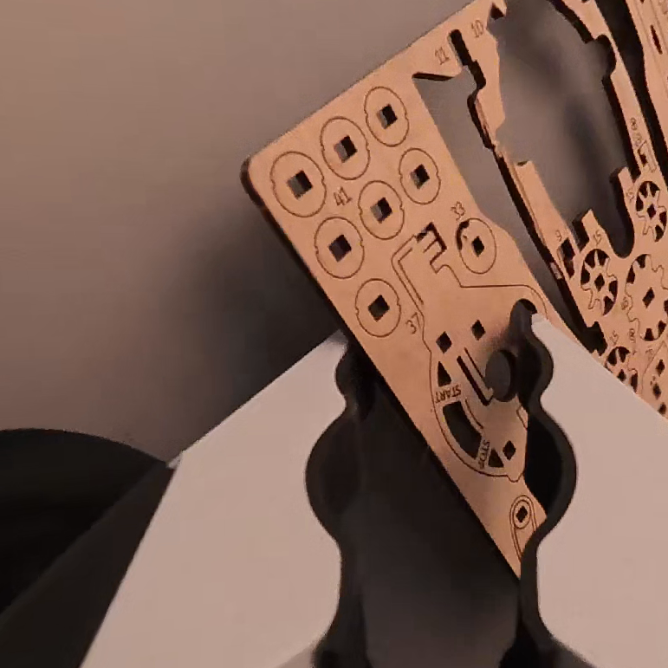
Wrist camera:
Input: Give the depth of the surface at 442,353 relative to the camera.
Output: 131 mm
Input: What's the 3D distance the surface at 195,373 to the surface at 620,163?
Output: 132 mm
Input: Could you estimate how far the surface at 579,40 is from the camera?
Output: 184 mm
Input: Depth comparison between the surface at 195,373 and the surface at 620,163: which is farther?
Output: The surface at 620,163
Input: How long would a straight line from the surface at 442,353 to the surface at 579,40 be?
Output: 107 mm
